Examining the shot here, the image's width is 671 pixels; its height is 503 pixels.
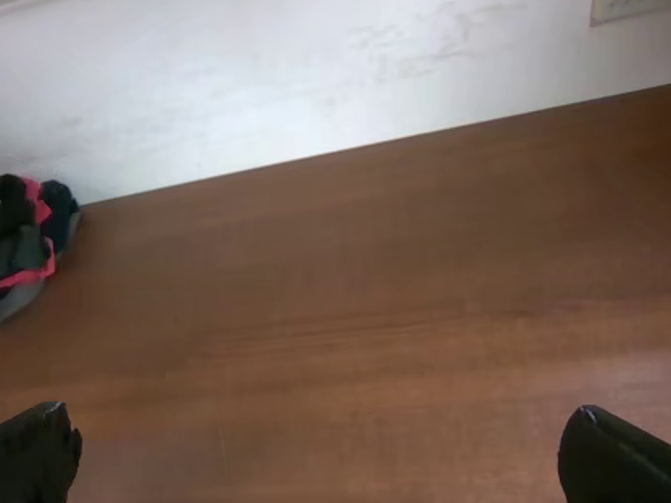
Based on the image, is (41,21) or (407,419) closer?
(407,419)

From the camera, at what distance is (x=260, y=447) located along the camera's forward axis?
567 millimetres

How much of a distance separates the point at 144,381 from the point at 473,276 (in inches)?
17.37

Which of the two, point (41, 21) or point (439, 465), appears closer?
point (439, 465)

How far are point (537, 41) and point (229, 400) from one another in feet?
2.274

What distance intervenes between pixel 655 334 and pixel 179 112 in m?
0.759

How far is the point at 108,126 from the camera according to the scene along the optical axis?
900 mm

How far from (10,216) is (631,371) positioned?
88.5 centimetres

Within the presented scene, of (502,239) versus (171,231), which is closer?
(502,239)

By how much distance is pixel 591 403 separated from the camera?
0.522 metres

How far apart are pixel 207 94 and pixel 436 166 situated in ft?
1.305

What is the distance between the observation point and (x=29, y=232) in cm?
80.1

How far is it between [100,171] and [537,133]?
78.0cm

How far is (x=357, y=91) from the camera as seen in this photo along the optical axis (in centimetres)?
86.5

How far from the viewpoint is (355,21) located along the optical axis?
0.784 m

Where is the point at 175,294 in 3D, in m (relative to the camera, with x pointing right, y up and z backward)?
(-0.239, -0.063, -0.773)

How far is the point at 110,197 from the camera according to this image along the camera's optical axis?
1008mm

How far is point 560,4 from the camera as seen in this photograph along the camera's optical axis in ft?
2.530

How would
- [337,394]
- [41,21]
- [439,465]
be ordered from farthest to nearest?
[41,21]
[337,394]
[439,465]

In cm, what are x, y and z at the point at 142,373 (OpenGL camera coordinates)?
(-25.1, -15.9, -67.6)

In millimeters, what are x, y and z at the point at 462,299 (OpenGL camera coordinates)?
(154, -58, -647)

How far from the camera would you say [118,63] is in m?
0.823

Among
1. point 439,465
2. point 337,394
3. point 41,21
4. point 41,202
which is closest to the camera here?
point 439,465
